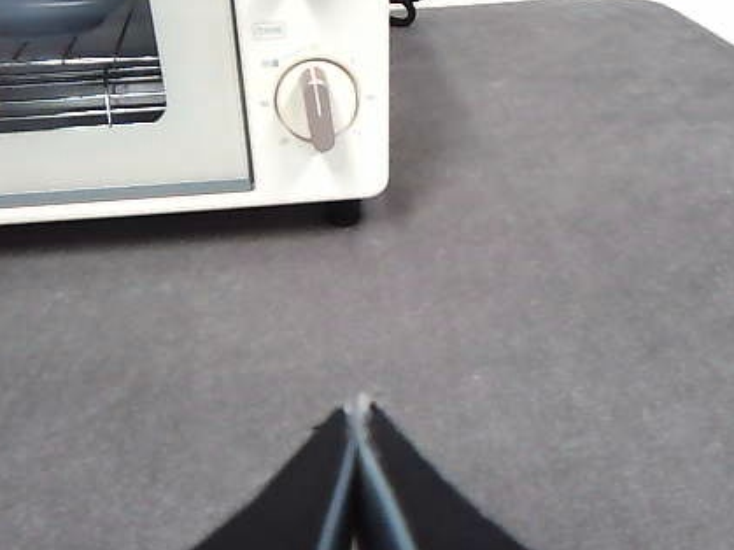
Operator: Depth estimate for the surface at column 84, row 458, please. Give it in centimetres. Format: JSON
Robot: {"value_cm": 28.0}
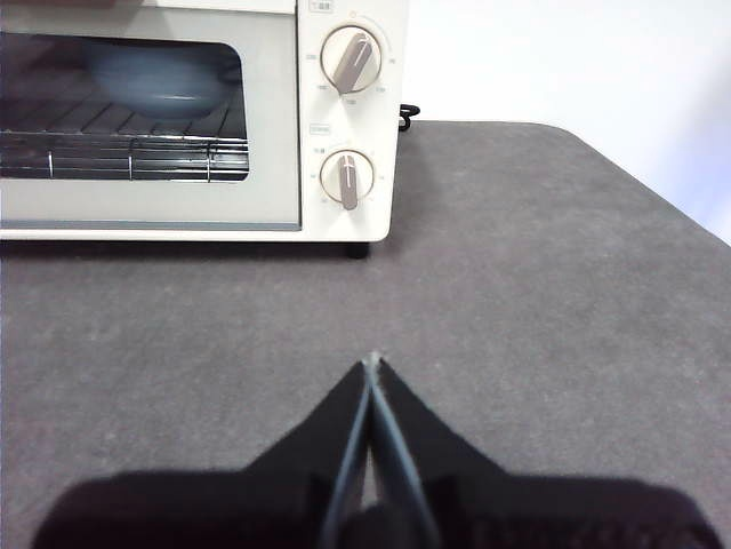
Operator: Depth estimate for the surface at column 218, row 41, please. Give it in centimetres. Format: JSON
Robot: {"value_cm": 29.9}
